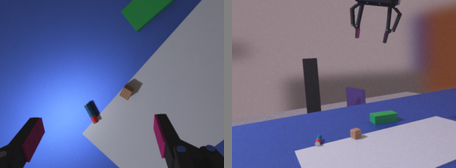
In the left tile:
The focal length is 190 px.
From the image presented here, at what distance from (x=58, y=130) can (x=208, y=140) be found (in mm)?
369

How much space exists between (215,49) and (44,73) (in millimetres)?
389

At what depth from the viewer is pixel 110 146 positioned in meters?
0.470

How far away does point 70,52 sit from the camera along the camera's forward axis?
1.444 ft

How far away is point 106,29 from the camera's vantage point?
402 mm

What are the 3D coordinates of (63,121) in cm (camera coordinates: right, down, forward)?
(-12.6, 9.8, 49.5)

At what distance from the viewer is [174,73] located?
1.247ft

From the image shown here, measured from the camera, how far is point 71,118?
0.485 meters

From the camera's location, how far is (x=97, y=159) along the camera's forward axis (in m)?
0.494

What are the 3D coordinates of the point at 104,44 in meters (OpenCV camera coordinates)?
(-0.015, -0.087, 0.411)

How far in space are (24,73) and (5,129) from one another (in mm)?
196

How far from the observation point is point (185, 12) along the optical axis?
34.8 cm

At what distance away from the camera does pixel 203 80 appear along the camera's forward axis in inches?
14.41

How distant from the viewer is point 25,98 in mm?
514

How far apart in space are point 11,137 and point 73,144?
20.2 centimetres

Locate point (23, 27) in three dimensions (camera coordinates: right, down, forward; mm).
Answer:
(-213, -137, 461)
